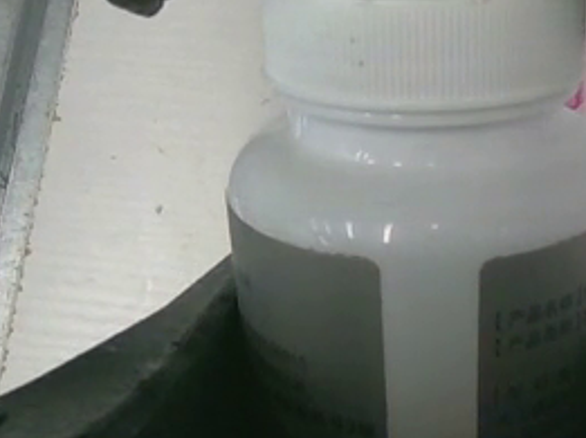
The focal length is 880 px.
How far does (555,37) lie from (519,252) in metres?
0.02

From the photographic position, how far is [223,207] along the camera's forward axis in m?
0.30

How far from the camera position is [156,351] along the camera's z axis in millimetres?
101

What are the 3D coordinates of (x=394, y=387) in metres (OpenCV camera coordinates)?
(0.011, 0.018, 0.097)

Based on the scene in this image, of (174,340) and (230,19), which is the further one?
(230,19)

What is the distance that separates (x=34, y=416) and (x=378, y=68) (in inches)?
1.80

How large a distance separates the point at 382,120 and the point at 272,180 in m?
0.02

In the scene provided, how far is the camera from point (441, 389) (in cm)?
9.7

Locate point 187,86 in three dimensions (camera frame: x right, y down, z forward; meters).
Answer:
(-0.035, -0.045, 0.304)

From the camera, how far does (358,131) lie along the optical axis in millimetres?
94

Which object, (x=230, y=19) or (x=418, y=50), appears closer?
(x=418, y=50)

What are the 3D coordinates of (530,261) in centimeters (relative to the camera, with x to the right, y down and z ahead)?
(2.6, 0.5, 9.2)

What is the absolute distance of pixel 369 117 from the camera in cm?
9.2

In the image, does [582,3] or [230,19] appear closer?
[582,3]

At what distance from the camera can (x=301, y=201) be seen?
0.10 metres

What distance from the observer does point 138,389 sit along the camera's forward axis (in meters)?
0.09

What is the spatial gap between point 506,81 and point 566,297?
2.6 centimetres

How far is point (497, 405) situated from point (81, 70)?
0.790 feet

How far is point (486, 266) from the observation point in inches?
3.59

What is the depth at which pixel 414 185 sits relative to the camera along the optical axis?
0.302 feet

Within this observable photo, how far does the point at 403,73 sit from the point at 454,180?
0.01m
